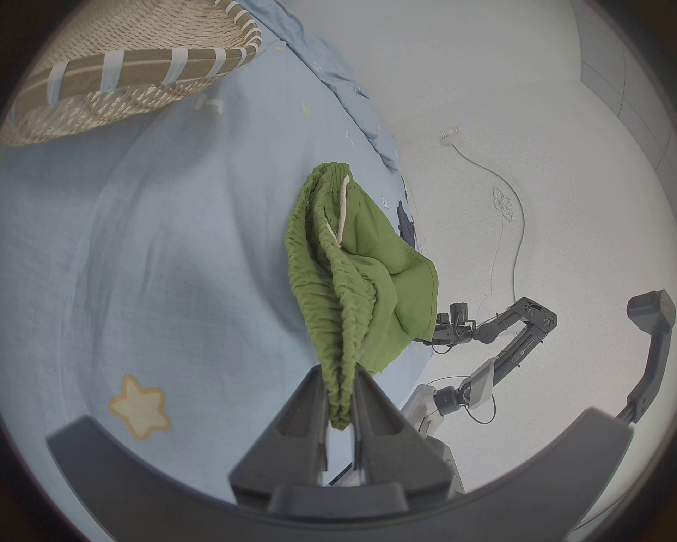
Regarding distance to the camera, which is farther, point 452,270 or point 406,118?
point 406,118

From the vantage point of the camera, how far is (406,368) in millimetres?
414

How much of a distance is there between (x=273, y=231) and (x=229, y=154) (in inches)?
3.38

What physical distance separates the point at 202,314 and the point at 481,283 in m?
1.066

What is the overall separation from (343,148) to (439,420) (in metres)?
0.791

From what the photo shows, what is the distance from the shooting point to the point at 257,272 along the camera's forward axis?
0.146 meters

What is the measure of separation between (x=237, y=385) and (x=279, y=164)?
0.734 feet

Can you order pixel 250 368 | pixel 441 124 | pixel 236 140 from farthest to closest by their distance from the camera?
1. pixel 441 124
2. pixel 236 140
3. pixel 250 368

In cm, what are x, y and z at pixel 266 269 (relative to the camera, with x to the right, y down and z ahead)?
(-6.3, -0.2, 15.4)

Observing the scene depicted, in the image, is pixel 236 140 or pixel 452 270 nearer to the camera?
pixel 236 140

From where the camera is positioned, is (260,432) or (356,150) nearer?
(260,432)

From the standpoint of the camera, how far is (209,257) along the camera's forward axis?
0.371ft

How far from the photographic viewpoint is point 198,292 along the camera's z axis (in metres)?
0.102

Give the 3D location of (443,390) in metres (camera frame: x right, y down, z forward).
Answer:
(0.322, 0.365, 0.450)

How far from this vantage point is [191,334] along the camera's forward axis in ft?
0.301

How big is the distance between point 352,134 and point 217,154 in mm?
507

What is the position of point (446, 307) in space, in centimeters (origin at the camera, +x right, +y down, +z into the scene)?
(57.3, 19.2, 87.2)

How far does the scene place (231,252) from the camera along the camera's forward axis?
0.422ft

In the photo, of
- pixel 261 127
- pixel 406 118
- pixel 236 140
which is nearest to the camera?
pixel 236 140

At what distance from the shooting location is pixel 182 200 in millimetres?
100

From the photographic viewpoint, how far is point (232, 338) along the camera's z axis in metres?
0.114

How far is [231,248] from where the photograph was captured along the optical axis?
12.9cm

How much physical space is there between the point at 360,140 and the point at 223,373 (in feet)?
2.304
